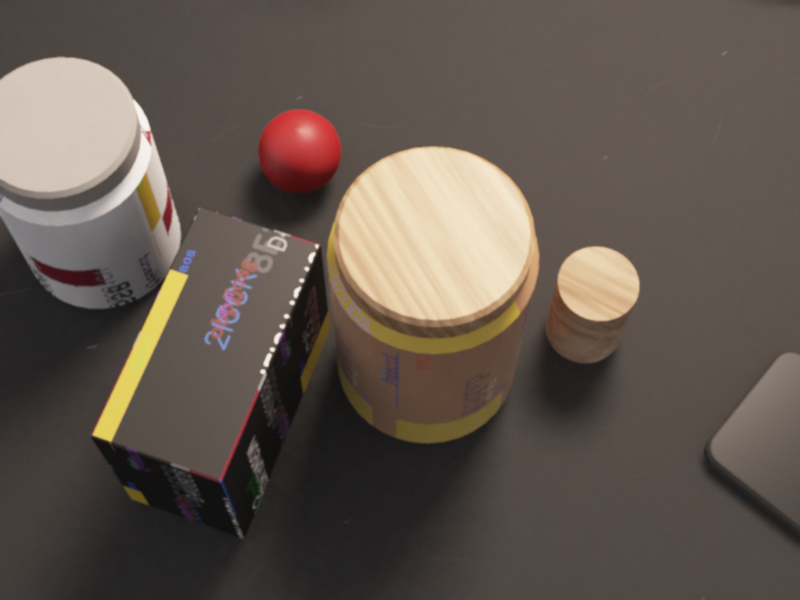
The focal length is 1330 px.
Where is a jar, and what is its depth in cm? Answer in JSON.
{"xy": [430, 291], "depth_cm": 48.4}
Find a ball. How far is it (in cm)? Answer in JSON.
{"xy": [299, 151], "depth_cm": 61.9}
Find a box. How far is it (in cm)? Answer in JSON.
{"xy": [217, 372], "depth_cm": 51.8}
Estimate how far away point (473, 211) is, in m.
0.50
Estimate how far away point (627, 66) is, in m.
0.68
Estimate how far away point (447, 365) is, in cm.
50.8
